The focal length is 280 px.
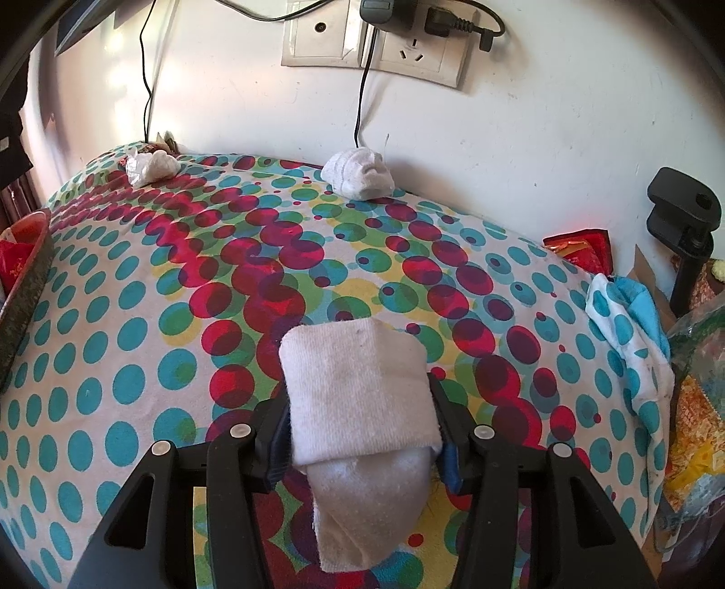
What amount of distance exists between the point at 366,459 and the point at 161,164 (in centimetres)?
34.8

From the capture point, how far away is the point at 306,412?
0.08 m

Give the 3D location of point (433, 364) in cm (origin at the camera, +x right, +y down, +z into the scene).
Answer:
(3.8, 3.0, 14.3)

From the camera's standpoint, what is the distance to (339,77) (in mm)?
193

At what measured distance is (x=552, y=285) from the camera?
202mm

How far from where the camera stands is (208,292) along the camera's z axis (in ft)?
0.51

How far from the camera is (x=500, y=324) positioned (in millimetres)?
166

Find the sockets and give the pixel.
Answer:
(375, 41)

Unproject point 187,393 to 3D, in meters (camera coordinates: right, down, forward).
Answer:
(-0.086, 0.042, 0.115)

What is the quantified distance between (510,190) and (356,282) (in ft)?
0.59

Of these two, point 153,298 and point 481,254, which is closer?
point 153,298

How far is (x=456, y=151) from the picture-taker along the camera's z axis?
0.705 feet

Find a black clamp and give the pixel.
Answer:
[683,217]

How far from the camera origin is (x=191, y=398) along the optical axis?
113mm

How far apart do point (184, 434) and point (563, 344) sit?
0.24 metres

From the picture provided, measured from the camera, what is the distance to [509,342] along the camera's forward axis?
15.8 cm

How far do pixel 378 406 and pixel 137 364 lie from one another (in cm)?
13.7

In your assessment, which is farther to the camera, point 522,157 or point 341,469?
point 522,157

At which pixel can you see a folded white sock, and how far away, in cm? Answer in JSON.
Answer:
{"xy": [357, 399], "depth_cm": 7.9}

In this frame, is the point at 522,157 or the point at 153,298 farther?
the point at 522,157

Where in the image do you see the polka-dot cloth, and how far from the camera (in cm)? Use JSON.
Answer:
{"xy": [135, 317], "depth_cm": 13.5}
